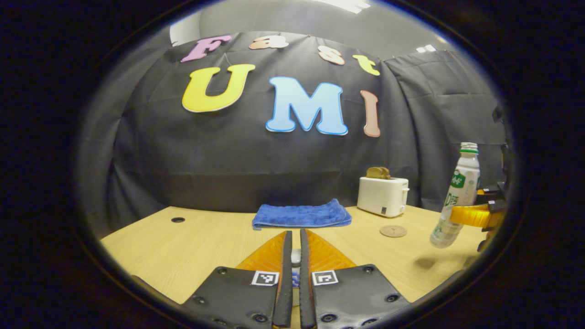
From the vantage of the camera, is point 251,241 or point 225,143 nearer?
point 251,241

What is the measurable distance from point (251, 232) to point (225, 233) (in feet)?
0.275

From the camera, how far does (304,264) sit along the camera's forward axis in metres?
0.068

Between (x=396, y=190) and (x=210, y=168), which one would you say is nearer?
(x=396, y=190)

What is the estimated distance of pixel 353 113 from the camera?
2.222 feet

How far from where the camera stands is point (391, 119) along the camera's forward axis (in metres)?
0.738

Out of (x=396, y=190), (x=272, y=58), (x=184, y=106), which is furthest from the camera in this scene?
(x=272, y=58)

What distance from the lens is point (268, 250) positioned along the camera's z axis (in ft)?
0.282

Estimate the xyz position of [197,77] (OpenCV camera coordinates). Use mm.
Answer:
(-484, -523, 481)

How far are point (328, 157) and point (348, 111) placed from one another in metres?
0.315

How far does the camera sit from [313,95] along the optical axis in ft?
2.039

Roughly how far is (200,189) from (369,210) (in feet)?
2.446

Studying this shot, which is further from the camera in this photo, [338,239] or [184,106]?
[184,106]

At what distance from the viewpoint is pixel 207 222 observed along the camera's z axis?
43.5 centimetres

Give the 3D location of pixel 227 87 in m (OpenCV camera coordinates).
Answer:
(-0.300, -0.419, 0.525)

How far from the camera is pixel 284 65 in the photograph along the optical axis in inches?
23.30

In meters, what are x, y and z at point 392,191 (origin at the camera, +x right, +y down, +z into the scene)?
(0.367, 0.098, 0.441)

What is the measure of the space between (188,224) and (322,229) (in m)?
0.477

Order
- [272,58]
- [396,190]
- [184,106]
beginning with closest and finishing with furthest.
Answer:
[396,190], [184,106], [272,58]

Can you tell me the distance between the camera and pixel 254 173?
0.571 metres

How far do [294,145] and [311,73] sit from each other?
47.9 cm

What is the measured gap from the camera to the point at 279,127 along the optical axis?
58.4cm

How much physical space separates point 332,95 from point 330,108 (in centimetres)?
9.9
